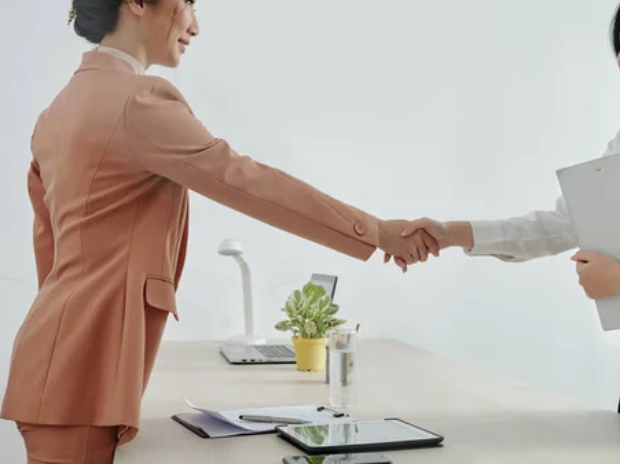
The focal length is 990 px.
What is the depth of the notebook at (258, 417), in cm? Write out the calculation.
Edges: (176, 414), (342, 417)
Physical size ≈ 30.1 cm
Apparent size = sqrt((342 - 176)^2 + (417 - 414)^2) = 166 px
Distance from the camera = focal length * physical size / apparent size = 990 * 30.1 / 166 = 179.5 cm
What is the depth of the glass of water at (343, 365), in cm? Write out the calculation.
Edges: (343, 327), (337, 410)
Physical size ≈ 17.1 cm
Apparent size = sqrt((343 - 337)^2 + (410 - 327)^2) = 83 px
Distance from the camera = focal length * physical size / apparent size = 990 * 17.1 / 83 = 204.0 cm
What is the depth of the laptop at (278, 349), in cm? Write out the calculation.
Edges: (226, 361), (337, 276)
Physical size ≈ 40.3 cm
Apparent size = sqrt((337 - 226)^2 + (361 - 276)^2) = 140 px
Distance from the camera = focal length * physical size / apparent size = 990 * 40.3 / 140 = 285.0 cm
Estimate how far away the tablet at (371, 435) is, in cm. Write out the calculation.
Edges: (285, 441), (436, 433)
Physical size ≈ 24.8 cm
Apparent size = sqrt((436 - 285)^2 + (441 - 433)^2) = 151 px
Distance from the camera = focal length * physical size / apparent size = 990 * 24.8 / 151 = 162.6 cm
